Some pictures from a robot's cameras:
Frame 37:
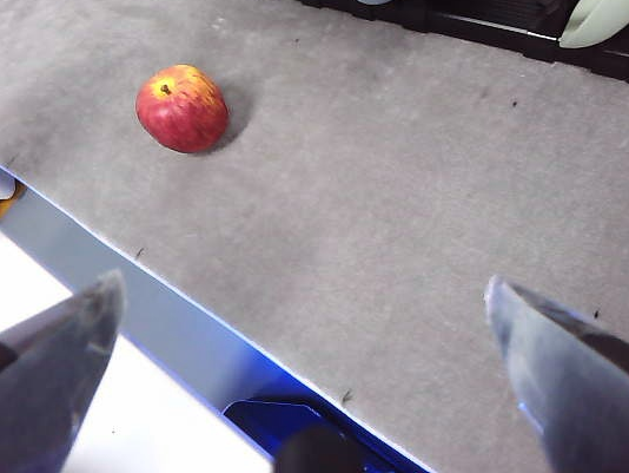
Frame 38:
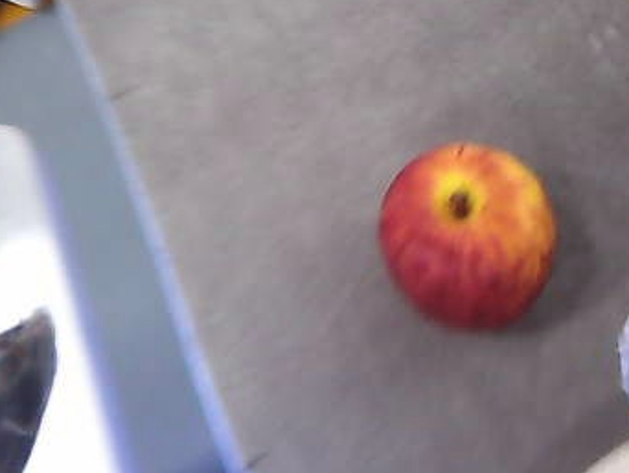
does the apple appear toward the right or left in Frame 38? right
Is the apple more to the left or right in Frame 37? left
